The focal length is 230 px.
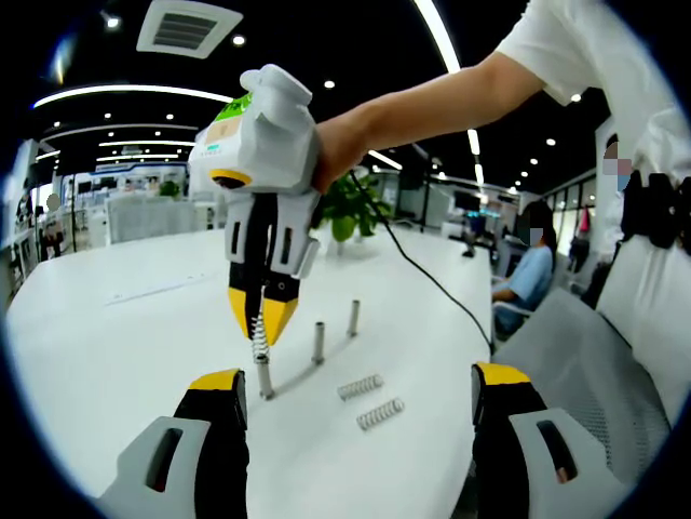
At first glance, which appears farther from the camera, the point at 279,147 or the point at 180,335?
the point at 180,335

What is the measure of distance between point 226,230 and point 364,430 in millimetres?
223

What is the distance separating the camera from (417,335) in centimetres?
36.5

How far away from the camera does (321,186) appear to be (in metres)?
0.17

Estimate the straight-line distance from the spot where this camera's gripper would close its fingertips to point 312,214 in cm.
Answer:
10.9

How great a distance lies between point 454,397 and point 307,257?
0.777 ft

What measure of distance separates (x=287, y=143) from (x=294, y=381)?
9.40 inches

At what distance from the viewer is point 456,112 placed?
177 mm

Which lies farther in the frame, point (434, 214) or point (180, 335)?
point (434, 214)

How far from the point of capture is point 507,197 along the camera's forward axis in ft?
15.40

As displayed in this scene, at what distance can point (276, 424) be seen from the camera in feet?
0.56

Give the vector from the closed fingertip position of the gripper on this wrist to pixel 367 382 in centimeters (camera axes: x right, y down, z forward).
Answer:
(1.1, 7.8, 12.5)

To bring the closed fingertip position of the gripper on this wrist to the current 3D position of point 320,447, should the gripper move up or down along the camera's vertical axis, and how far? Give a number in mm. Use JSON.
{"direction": "down", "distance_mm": 105}

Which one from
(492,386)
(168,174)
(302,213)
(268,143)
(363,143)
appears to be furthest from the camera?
(168,174)

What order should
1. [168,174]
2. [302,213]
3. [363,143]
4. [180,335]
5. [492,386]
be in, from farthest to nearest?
[168,174]
[180,335]
[363,143]
[302,213]
[492,386]

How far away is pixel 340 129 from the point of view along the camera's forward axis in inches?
6.56

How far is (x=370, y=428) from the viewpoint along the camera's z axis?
7.19 inches

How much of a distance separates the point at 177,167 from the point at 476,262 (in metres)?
6.51

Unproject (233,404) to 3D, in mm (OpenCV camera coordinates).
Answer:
(-47, 54, 67)

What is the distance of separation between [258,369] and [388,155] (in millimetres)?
5958

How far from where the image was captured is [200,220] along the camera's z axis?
2285mm

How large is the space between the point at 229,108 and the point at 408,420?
0.985 feet

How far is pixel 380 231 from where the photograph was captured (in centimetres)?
155.9

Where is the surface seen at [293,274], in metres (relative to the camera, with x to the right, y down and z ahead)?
(-0.044, 0.007, 0.161)

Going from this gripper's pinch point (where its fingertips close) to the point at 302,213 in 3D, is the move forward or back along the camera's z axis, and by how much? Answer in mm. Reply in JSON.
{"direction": "forward", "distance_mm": 39}

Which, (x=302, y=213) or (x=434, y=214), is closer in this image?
(x=302, y=213)

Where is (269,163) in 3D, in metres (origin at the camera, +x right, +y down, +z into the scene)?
(-0.046, -0.054, 0.110)
